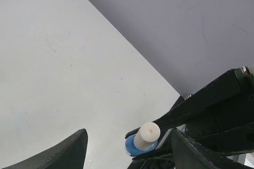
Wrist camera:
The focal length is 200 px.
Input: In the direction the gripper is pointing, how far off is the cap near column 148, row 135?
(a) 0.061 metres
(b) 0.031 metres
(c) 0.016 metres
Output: c
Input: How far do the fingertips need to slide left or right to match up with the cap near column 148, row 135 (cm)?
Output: 1.7 centimetres right.
